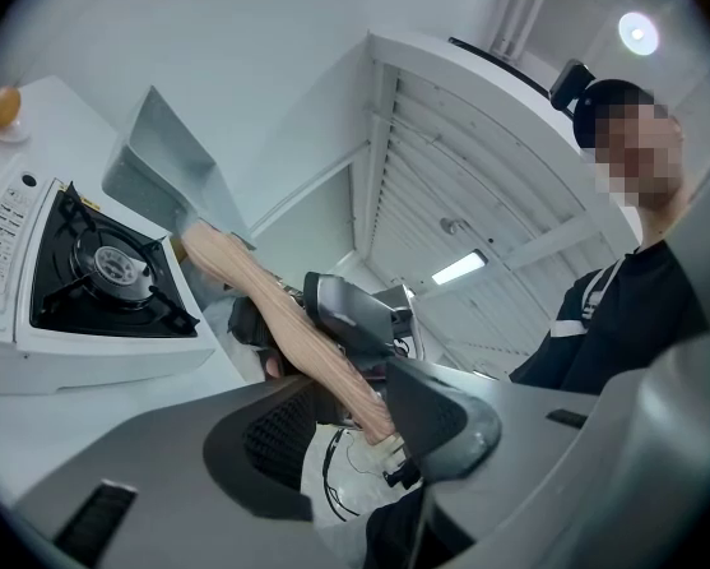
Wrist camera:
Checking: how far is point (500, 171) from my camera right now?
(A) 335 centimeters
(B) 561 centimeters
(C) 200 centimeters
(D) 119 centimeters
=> D
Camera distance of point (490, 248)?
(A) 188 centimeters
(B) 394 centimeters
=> A
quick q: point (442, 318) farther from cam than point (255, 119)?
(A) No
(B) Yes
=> B
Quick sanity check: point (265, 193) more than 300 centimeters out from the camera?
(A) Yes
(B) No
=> B
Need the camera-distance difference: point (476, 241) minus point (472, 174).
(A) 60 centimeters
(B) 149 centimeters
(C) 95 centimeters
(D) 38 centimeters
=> A
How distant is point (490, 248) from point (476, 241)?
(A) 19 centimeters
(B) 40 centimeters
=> A
